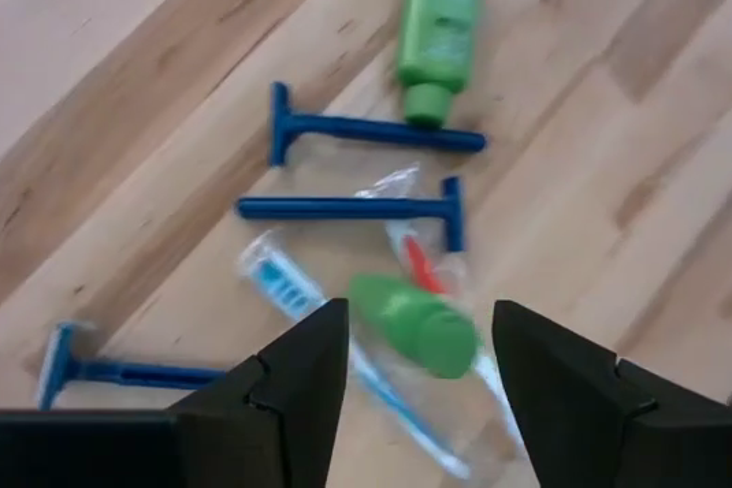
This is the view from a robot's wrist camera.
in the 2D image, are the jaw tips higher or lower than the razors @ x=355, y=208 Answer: In the 2D image, the jaw tips appear lower than the razors @ x=355, y=208.
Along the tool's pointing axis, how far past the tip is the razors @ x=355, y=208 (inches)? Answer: That'd be 4.6 inches.
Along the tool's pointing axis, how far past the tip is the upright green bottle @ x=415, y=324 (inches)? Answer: That'd be 1.4 inches.
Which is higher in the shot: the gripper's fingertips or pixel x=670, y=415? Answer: In the shot, the gripper's fingertips appear higher than pixel x=670, y=415.
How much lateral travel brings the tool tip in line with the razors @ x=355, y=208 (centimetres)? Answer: Best guess: 2.2 centimetres to the left.
